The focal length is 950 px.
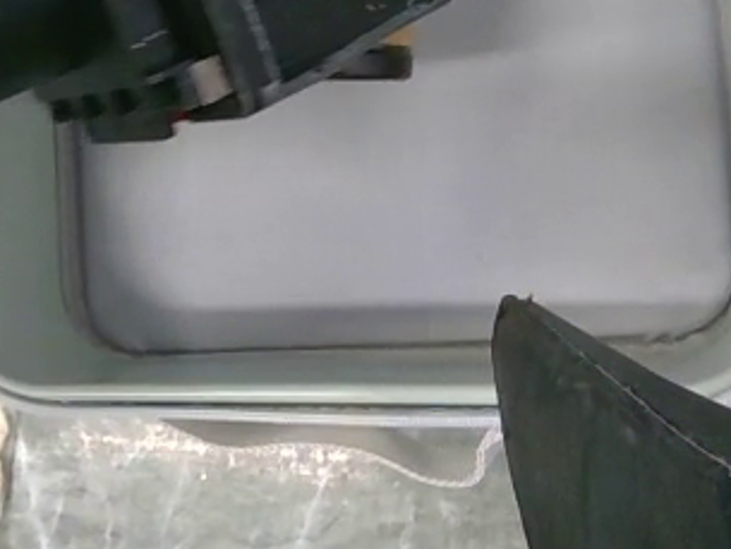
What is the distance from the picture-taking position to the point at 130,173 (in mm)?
360

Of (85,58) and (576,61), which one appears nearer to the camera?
(85,58)

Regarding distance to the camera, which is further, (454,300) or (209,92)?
(454,300)

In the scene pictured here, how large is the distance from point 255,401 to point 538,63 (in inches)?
5.85

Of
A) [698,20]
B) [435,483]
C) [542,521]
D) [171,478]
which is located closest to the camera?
[542,521]

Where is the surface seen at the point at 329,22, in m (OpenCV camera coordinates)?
(-0.009, -0.062, 0.227)

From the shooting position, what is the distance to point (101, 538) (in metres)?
0.372

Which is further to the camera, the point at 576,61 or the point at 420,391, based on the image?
the point at 576,61

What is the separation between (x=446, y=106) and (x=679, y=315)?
0.101m

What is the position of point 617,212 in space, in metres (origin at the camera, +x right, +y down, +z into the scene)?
(0.081, -0.021, 0.315)

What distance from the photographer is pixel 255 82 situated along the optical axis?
200 mm

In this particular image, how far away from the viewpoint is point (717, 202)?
0.309 m

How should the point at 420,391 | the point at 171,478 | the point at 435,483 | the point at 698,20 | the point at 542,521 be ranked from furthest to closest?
the point at 171,478, the point at 435,483, the point at 698,20, the point at 420,391, the point at 542,521

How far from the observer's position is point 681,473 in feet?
0.287

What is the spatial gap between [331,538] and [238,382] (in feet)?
0.327

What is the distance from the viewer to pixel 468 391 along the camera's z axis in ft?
0.842

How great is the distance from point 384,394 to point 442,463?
89 millimetres

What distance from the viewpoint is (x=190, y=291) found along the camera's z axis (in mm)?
357

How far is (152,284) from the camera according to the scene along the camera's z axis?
0.360m

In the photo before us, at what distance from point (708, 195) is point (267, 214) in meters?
0.148

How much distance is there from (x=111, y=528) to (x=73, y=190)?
13.4 cm

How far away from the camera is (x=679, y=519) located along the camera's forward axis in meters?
0.088

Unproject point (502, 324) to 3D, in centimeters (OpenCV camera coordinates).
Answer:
(2.0, 0.7, 14.8)
